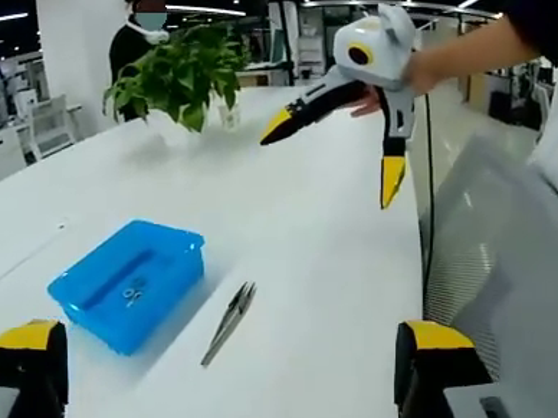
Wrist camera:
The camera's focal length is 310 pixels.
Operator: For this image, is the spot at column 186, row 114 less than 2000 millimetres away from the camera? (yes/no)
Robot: yes
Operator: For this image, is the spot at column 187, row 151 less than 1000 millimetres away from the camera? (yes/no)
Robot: yes
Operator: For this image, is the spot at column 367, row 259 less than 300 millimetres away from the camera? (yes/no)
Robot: no
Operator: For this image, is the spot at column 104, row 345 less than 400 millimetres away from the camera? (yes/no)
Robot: yes
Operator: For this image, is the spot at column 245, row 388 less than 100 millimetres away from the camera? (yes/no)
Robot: no
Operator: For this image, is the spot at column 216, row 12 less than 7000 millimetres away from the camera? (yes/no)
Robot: yes
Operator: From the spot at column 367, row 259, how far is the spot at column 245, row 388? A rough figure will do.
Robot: approx. 225 millimetres
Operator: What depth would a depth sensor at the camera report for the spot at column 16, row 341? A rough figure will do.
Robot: approx. 63 millimetres
